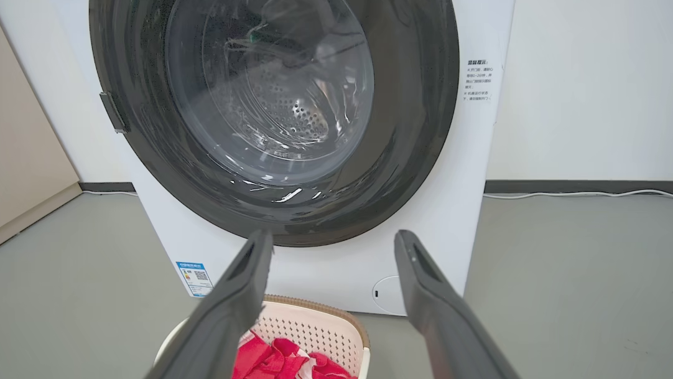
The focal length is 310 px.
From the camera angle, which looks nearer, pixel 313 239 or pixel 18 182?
pixel 313 239

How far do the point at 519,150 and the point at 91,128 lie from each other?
4.763 ft

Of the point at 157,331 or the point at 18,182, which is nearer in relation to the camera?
the point at 157,331

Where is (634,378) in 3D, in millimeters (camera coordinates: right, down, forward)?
(489, 308, 476)

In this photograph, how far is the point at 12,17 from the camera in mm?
919

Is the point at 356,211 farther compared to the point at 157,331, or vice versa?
the point at 157,331

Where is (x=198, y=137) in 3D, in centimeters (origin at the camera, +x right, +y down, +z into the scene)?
(-21.2, -7.9, 47.7)

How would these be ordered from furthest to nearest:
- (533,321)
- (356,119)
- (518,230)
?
(518,230), (533,321), (356,119)

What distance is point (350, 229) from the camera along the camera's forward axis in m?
0.47

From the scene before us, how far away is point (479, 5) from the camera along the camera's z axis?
0.34 m

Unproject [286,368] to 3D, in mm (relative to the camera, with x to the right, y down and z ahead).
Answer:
(-88, 311, 514)

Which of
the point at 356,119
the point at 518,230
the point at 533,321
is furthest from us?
the point at 518,230

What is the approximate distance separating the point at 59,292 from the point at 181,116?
776 millimetres

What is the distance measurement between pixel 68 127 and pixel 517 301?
154.3 centimetres

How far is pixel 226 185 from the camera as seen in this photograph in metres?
0.49

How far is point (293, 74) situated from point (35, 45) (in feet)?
3.62

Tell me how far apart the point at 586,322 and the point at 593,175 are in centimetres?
50.2

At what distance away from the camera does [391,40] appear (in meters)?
0.34

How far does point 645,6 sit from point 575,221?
522 mm

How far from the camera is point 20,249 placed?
1.07m

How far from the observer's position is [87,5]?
1.324ft

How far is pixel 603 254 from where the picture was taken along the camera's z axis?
0.74 m

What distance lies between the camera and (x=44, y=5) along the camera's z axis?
0.90 m
